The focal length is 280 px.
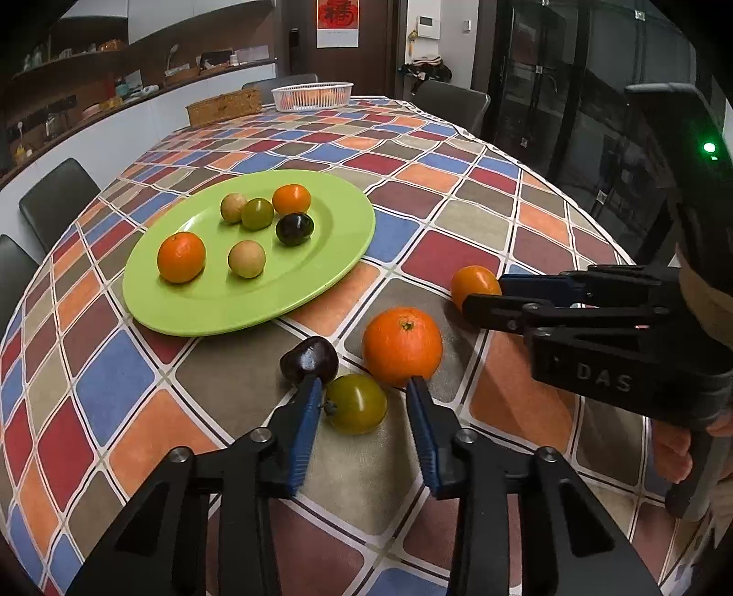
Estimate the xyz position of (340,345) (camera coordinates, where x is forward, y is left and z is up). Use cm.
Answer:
(15.9, 1.3, -1.9)

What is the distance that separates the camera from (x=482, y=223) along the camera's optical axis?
0.823ft

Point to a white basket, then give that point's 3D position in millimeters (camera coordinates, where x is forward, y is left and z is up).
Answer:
[313, 95], at (641, 149, 636)

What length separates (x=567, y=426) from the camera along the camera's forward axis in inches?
4.84

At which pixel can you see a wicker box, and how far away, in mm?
(225, 107), 658 mm

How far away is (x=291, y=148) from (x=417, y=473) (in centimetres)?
46.4

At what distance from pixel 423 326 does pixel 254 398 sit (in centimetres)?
9.4

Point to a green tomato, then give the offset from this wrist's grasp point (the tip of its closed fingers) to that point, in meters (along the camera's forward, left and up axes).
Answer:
[355, 402], offset (-0.016, 0.003, -0.004)

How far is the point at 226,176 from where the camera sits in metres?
0.330

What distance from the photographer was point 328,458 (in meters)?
0.118

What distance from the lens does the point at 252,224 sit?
8.55 inches

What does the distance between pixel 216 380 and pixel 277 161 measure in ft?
1.103

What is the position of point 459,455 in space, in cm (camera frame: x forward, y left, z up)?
(7.2, -2.8, -4.2)

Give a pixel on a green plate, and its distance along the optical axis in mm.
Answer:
(211, 303), 160 mm

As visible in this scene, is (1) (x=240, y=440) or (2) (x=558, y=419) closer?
(1) (x=240, y=440)

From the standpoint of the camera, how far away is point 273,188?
0.863ft

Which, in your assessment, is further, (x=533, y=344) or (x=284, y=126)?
(x=284, y=126)

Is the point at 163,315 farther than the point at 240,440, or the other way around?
the point at 163,315

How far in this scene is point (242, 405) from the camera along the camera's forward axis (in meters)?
0.133

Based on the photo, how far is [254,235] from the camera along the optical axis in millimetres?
220

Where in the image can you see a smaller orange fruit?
(474,284)

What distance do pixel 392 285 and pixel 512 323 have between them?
8.9cm

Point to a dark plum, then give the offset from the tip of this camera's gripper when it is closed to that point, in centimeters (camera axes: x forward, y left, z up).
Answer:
(308,359), offset (-0.1, 2.6, 1.3)
